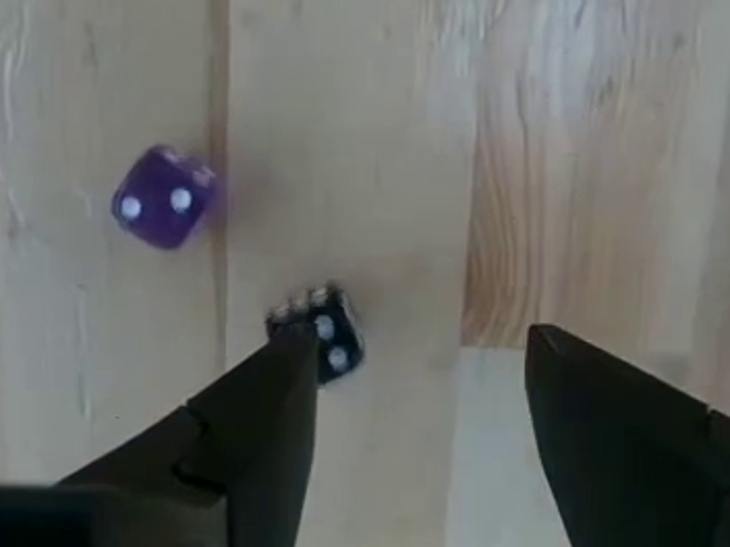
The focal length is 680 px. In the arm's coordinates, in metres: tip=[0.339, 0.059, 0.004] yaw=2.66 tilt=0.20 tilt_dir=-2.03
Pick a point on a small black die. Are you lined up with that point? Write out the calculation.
Small black die: pixel (320, 307)
Going straight down, the gripper lands at: (418, 321)
Error right in the image ≈ -0.018 m
Error up in the image ≈ 0.003 m
Image right, in the arm's axes = (cos(yaw), sin(yaw)) = (cos(2.66), sin(2.66)) = (-0.886, 0.463)
Image up, in the arm's axes = (-sin(yaw), cos(yaw)) = (-0.463, -0.886)
Move = error right × image right + error up × image up = -0.018 × (-0.886, 0.463) + 0.003 × (-0.463, -0.886) = (0.015, -0.011) m
New position = tip + move = (0.339, 0.059) + (0.015, -0.011) = (0.354, 0.048) m
Distance to move = √(0.015² + (-0.011)²) = 0.019 m
Lined up (within 0.02 m)? 0.019 < 0.02, so yes
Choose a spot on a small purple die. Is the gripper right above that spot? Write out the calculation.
Small purple die: pixel (166, 189)
Going straight down, the gripper lands at: (418, 321)
Error right in the image ≈ -0.042 m
Error up in the image ≈ 0.026 m
Image right, in the arm's axes = (cos(yaw), sin(yaw)) = (cos(2.66), sin(2.66)) = (-0.886, 0.463)
Image up, in the arm's axes = (-sin(yaw), cos(yaw)) = (-0.463, -0.886)
Move = error right × image right + error up × image up = -0.042 × (-0.886, 0.463) + 0.026 × (-0.463, -0.886) = (0.025, -0.042) m
New position = tip + move = (0.339, 0.059) + (0.025, -0.042) = (0.364, 0.017) m
Distance to move = √(0.025² + (-0.042)²) = 0.049 m
Lined up (within 0.02 m)? 0.049 ≥ 0.02, so no
